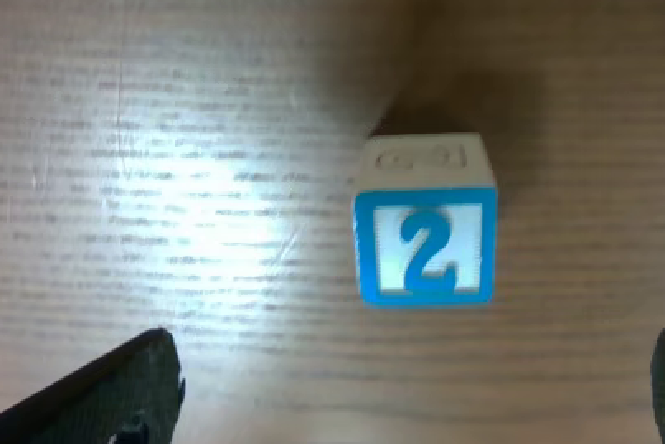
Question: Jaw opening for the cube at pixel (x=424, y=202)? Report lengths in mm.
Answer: 29 mm

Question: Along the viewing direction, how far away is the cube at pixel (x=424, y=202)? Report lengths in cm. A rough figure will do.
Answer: 11 cm

